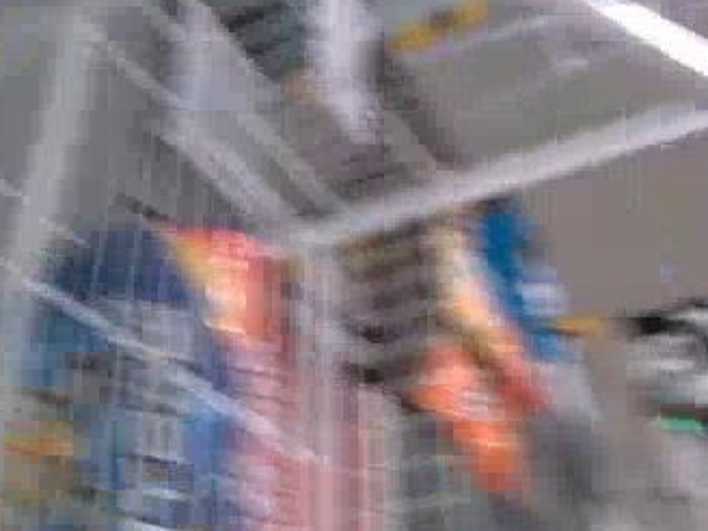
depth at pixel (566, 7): 18.1 inches
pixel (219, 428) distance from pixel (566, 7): 12.1 inches
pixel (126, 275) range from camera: 20.4 inches
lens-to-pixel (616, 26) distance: 18.4 inches
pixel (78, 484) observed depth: 18.3 inches
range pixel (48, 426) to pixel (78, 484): 1.6 inches
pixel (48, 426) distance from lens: 19.0 inches
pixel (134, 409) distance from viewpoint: 19.1 inches
